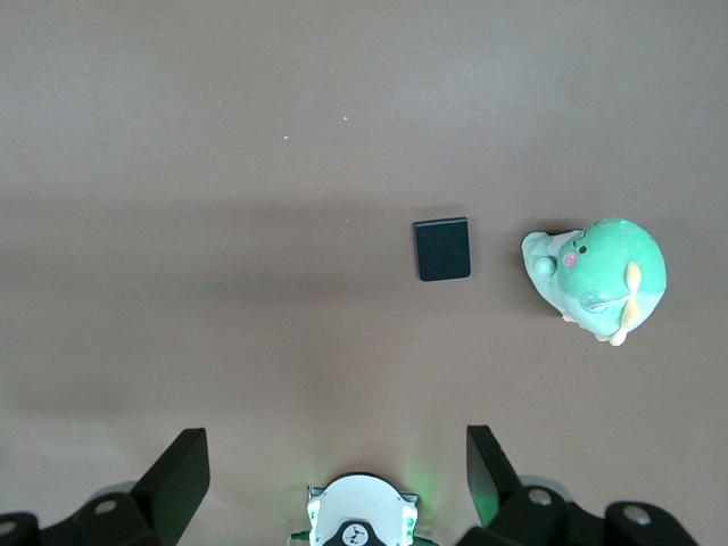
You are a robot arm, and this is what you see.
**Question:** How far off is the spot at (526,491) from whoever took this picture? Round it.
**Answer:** That's 11 centimeters.

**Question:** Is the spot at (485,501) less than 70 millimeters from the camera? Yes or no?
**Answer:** no

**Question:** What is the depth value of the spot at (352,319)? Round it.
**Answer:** Roughly 66 centimeters.

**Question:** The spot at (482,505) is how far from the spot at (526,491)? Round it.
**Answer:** It comes to 2 centimeters.

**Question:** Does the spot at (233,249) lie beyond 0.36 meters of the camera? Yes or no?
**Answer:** yes

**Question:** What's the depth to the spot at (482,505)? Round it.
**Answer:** 13 centimeters, roughly.

